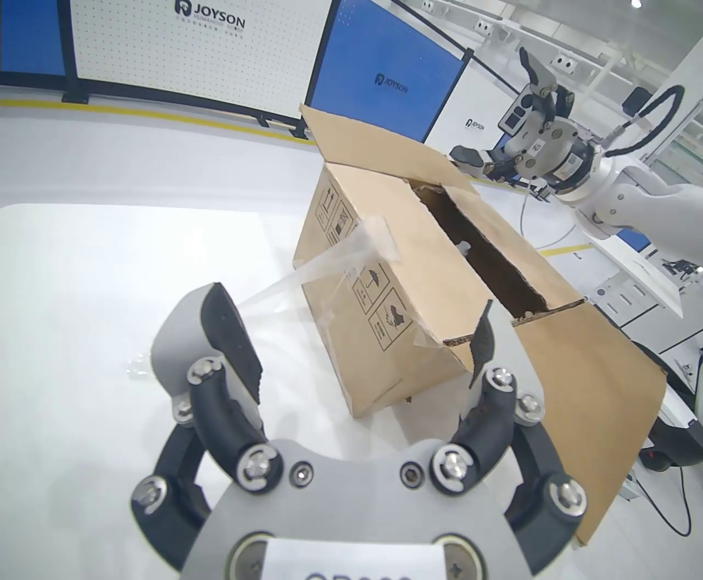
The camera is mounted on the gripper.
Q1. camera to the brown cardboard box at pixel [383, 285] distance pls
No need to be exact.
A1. 22 cm

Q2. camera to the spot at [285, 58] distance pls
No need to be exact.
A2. 181 cm

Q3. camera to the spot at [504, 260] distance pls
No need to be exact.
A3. 33 cm

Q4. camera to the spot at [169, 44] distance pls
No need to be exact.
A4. 146 cm

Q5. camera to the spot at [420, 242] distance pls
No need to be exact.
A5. 26 cm

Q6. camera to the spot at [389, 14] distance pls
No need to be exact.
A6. 184 cm

